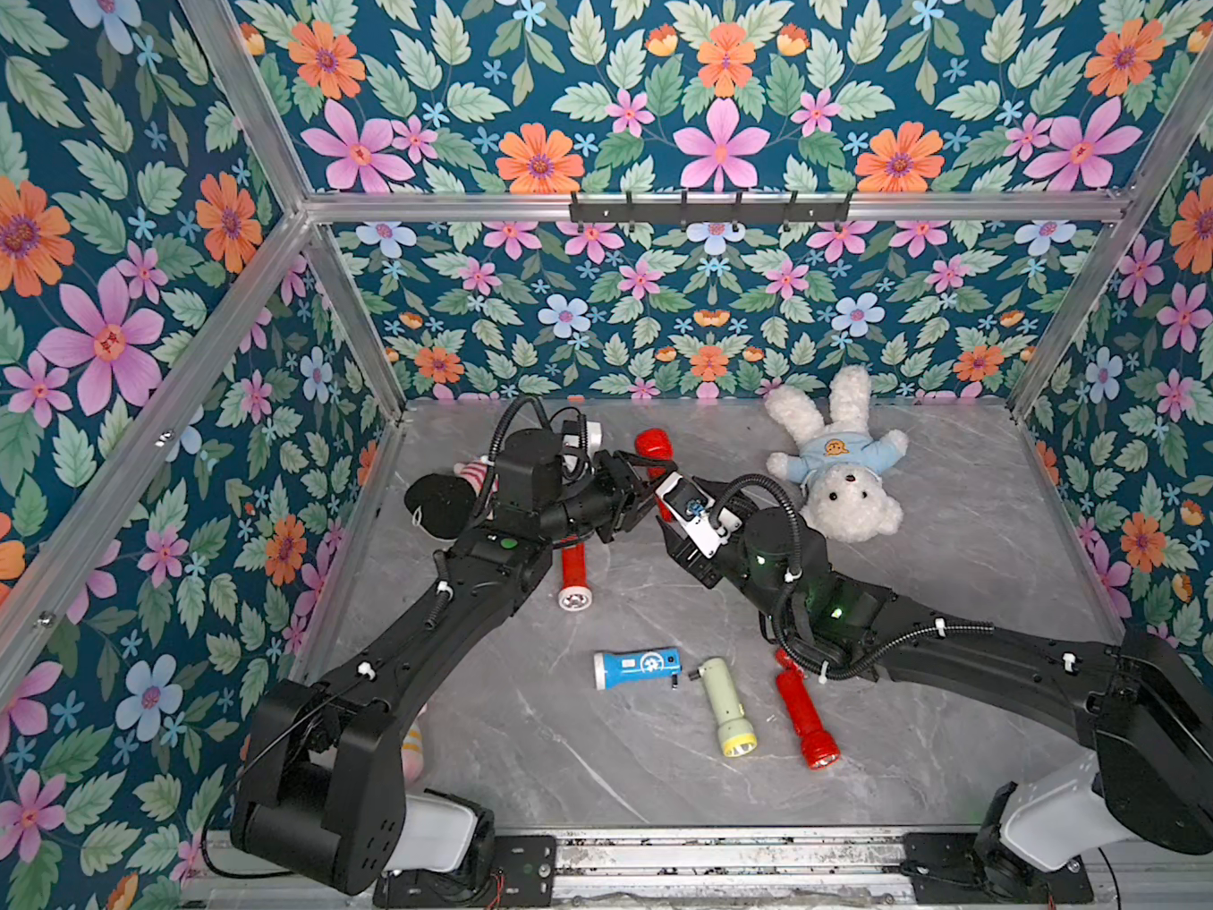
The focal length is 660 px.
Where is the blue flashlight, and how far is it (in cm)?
(607, 667), 85.8 cm
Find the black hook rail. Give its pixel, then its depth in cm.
(793, 213), 93.4 cm
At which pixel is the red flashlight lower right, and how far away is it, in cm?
(820, 748), 81.8 cm
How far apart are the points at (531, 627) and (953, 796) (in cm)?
59.4
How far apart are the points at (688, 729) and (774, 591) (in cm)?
35.0
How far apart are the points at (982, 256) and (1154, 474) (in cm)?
40.8
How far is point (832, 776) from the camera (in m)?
0.820
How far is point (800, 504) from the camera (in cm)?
104.3
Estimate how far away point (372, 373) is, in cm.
118.3
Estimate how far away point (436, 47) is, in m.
0.798
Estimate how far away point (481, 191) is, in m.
0.940
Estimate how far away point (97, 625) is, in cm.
64.5
